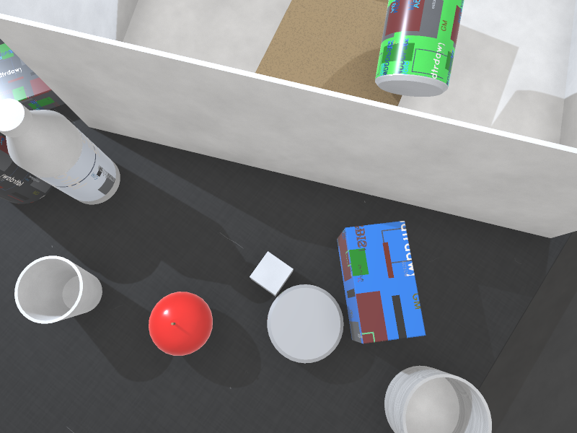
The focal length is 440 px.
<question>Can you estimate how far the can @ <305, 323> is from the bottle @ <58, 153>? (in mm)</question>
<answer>About 303 millimeters</answer>
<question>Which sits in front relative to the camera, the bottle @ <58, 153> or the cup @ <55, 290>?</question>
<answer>The bottle</answer>
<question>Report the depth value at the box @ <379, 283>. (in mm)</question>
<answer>About 460 millimeters</answer>
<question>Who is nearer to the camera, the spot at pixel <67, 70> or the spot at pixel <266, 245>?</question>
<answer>The spot at pixel <67, 70></answer>
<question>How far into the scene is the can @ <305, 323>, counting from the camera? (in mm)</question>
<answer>About 486 millimeters</answer>
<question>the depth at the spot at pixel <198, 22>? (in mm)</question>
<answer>About 602 millimeters</answer>
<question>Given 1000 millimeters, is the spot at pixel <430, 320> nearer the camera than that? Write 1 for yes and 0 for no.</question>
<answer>1</answer>
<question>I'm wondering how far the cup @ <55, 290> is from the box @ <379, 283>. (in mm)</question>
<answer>About 365 millimeters</answer>
